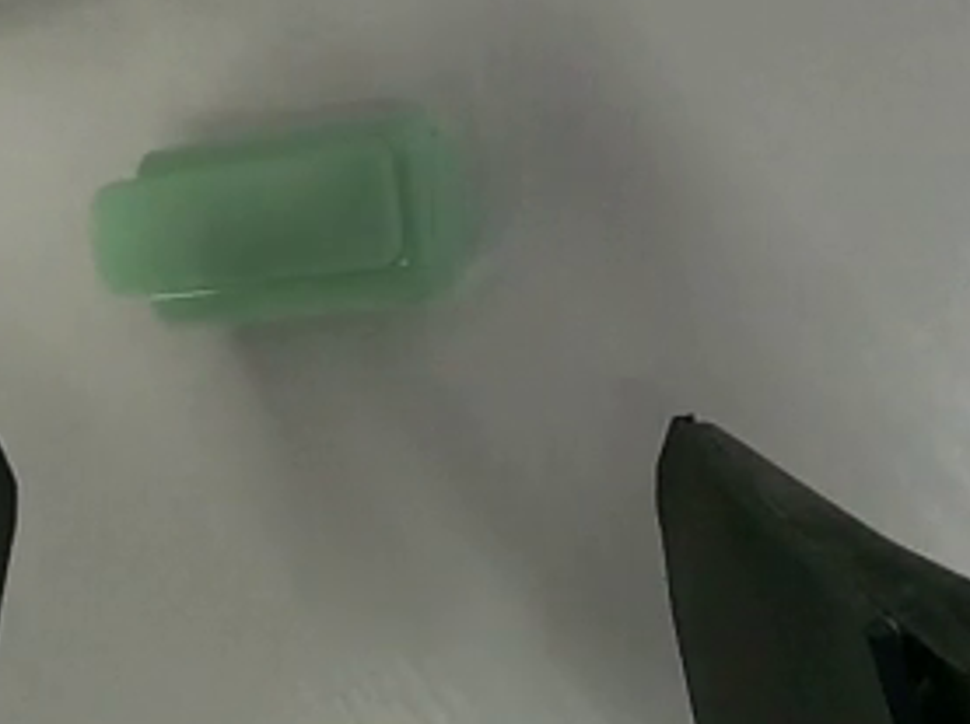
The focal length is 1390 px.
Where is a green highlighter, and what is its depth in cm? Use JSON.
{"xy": [309, 222], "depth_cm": 16.8}
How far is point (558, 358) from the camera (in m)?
0.17
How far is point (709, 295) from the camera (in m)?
0.17
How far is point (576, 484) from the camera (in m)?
0.17
